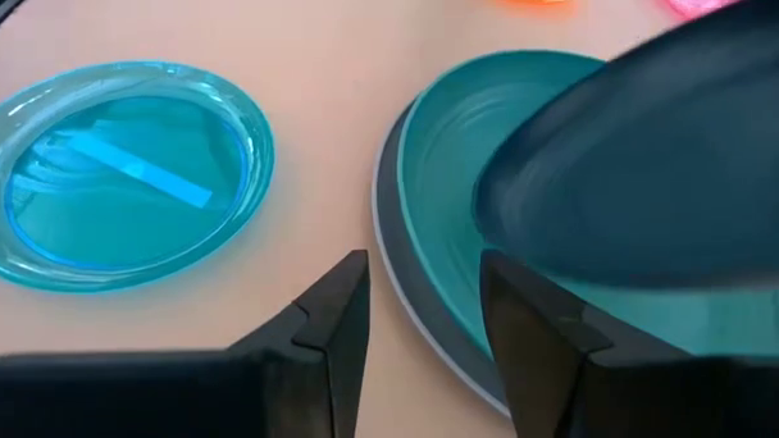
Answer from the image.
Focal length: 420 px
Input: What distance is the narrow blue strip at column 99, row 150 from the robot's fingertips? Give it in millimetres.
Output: The distance separating the narrow blue strip at column 99, row 150 from the fingertips is 222 mm.
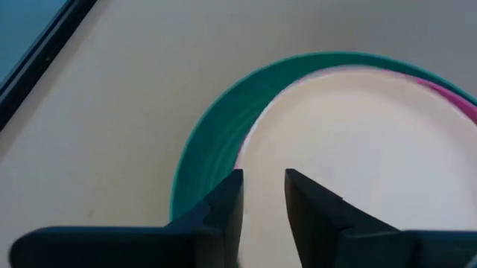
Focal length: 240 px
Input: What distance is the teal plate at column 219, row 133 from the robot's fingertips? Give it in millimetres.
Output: The distance separating the teal plate at column 219, row 133 from the fingertips is 98 mm.
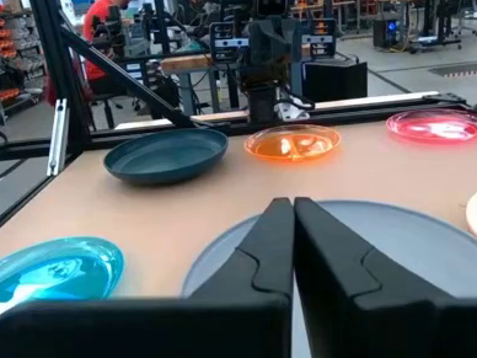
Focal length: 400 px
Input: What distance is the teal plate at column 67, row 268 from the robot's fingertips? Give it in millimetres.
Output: The distance separating the teal plate at column 67, row 268 from the fingertips is 370 mm.
